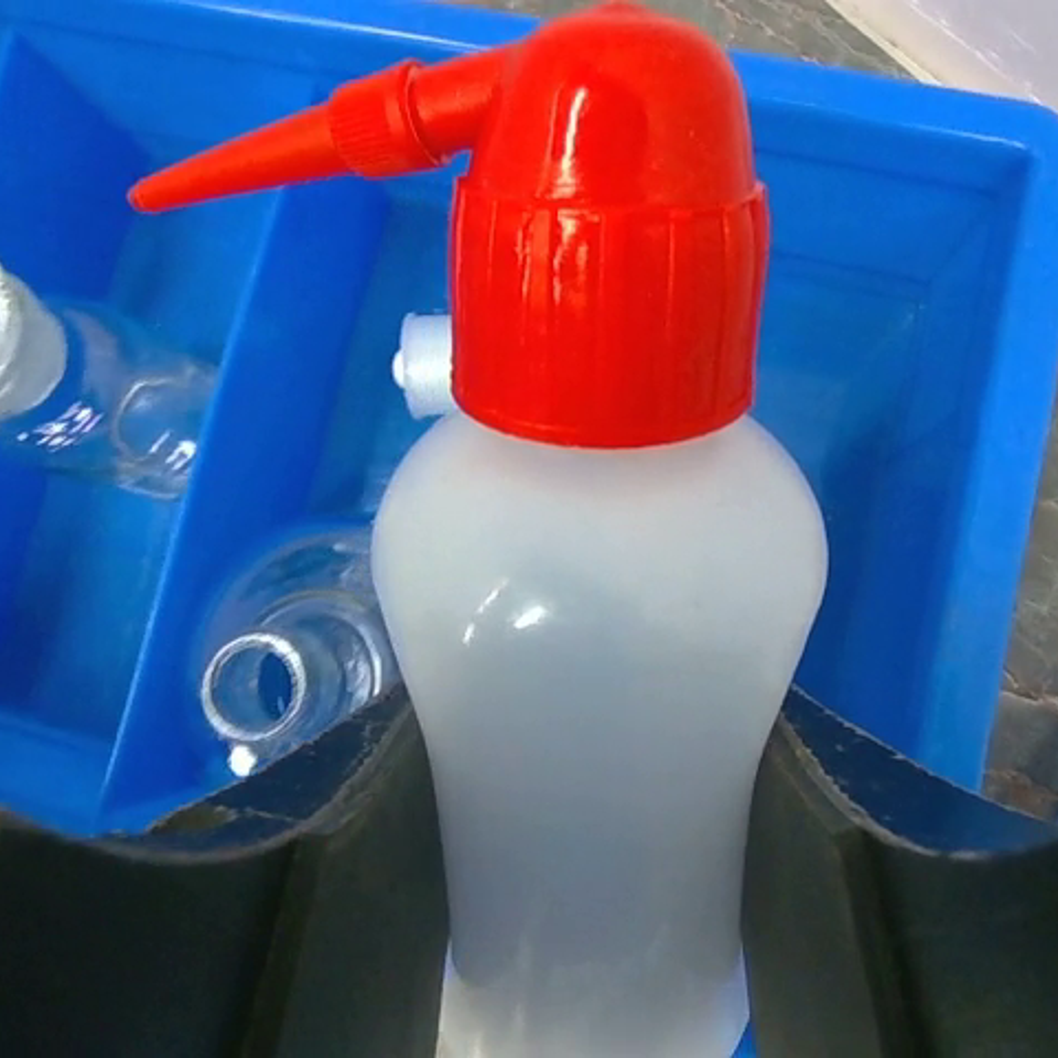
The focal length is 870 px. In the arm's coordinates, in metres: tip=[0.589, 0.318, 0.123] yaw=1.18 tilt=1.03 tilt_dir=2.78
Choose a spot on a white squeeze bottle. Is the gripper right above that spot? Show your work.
White squeeze bottle: at (598, 556)
Where the gripper would land: (595, 651)
Gap right in the picture ≈ 0.003 m
Gap up in the picture ≈ 0.008 m
Picture right, in the arm's axes = (cos(yaw), sin(yaw)) = (cos(1.18), sin(1.18)) = (0.381, 0.925)
Picture up, in the arm's axes = (-sin(yaw), cos(yaw)) = (-0.925, 0.381)
Move = gap right · picture right + gap up · picture up = 0.003 · (0.381, 0.925) + 0.008 · (-0.925, 0.381) = (-0.006, 0.006) m
New position = tip + move = (0.589, 0.318) + (-0.006, 0.006) = (0.583, 0.324) m
Distance to move = √((-0.006)² + 0.006²) = 0.008 m
Lined up (within 0.02 m)? 0.008 < 0.02, so yes
